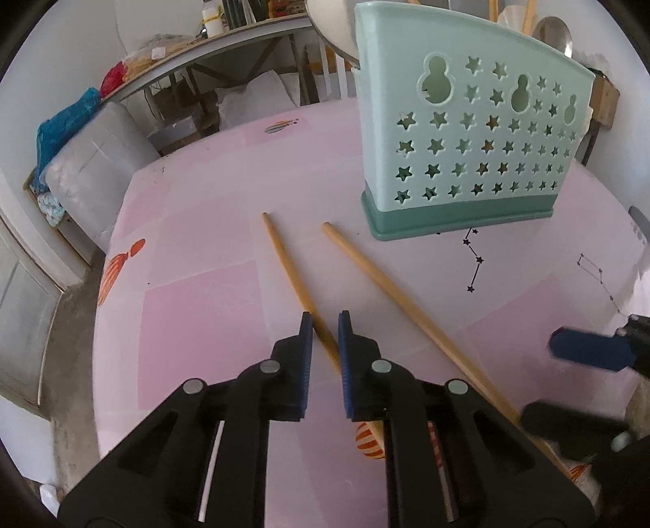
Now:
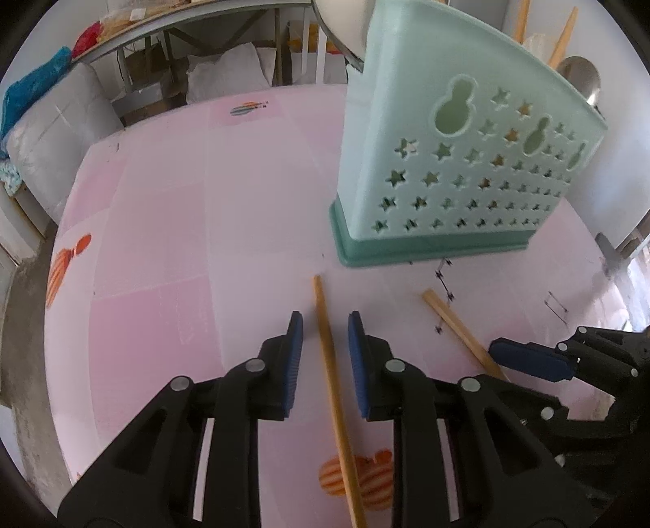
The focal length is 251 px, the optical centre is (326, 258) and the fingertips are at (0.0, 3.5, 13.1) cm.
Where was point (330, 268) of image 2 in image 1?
[364, 243]
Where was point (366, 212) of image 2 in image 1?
[387, 184]
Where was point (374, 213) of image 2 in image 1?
[394, 184]
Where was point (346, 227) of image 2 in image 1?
[374, 204]
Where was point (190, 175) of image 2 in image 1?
[233, 185]
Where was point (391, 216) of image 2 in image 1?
[410, 186]
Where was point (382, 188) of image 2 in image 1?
[395, 159]
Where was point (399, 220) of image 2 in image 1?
[418, 189]
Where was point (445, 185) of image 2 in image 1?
[450, 151]
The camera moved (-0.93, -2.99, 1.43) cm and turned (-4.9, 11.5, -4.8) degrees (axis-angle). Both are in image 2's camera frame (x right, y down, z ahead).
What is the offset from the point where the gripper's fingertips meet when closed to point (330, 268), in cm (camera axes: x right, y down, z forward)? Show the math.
Same point in image 1: (364, 243)
Lens distortion: small
Without the rotation = (364, 243) rotated by (4.9, -11.5, 4.8) degrees = (315, 223)
Shift in y = 223 − 268 = -45 px
Pixels from centre = 223 − 258 = -35 px
Depth = (focal length × move down − pixels from centre × move ahead) / shift = (251 × (-2.99) − (-35) × 1.43) / (-45) = (-750.49 − (-50.05)) / (-45) = -700.44 / (-45) = 15.6 cm
Right of the camera = (x − centre x) × depth / focal length = (330 − 326) × 15.6 / 251 = 0.2 cm
Down from the camera = (y − centre y) × depth / focal length = (268 − 258) × 15.6 / 251 = 0.6 cm
From the fingertips = (right, down, depth) − fingertips = (0.2, 0.6, 15.6) − (0.0, 3.5, 13.1) = (0.2, -2.9, 2.5) cm
Between the fingers? no
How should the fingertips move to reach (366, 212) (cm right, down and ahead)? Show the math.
Same point in image 1: (387, 184)
Lens distortion: small
Without the rotation = (387, 184) rotated by (4.9, -11.5, 4.8) degrees = (343, 166)
Shift in y = 166 − 212 = -46 px
Pixels from centre = 166 − 258 = -92 px
Depth = (focal length × move down − pixels from centre × move ahead) / shift = (251 × (-2.99) − (-92) × 1.43) / (-46) = (-750.49 − (-131.56)) / (-46) = -618.93 / (-46) = 13.5 cm
Right of the camera = (x − centre x) × depth / focal length = (366 − 326) × 13.5 / 251 = 2.2 cm
Down from the camera = (y − centre y) × depth / focal length = (212 − 258) × 13.5 / 251 = -2.5 cm
From the fingertips = (right, down, depth) − fingertips = (2.2, -2.5, 13.5) − (0.0, 3.5, 13.1) = (2.2, -6.0, 0.4) cm
Between the fingers? no
